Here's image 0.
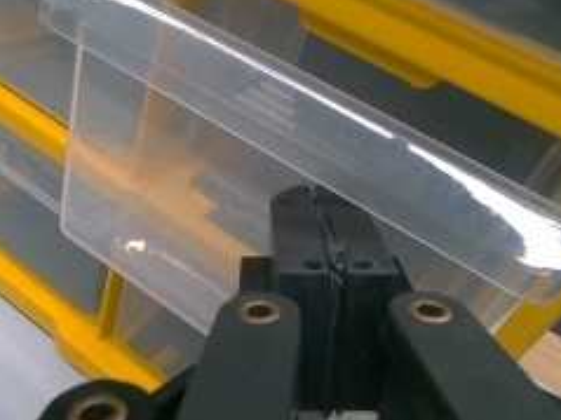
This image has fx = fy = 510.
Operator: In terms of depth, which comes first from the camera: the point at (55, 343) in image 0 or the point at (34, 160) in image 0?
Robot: point at (34, 160) in image 0
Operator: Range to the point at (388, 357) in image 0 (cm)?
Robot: 8
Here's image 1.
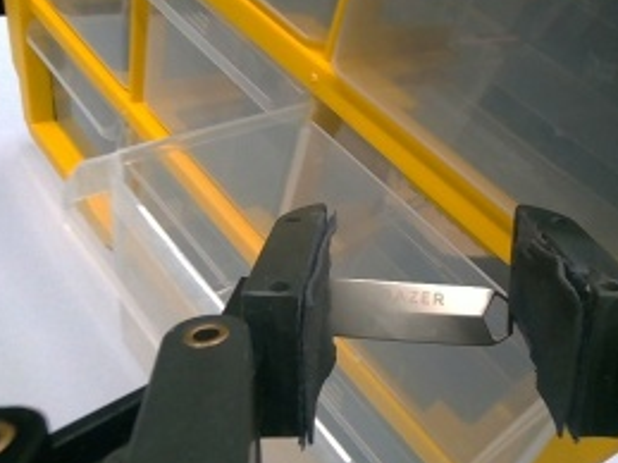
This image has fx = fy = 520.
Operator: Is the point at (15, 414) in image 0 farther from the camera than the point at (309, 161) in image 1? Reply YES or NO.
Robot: YES
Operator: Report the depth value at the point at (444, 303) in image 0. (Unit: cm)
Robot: 8
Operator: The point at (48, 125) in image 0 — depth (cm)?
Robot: 20
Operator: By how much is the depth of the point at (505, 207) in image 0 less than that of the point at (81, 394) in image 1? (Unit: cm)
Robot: 21
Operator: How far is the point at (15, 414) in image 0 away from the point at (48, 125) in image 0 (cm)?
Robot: 13
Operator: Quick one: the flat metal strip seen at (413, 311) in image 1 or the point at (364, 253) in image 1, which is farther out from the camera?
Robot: point at (364, 253) in image 1
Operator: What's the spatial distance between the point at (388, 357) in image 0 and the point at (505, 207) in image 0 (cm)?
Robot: 3
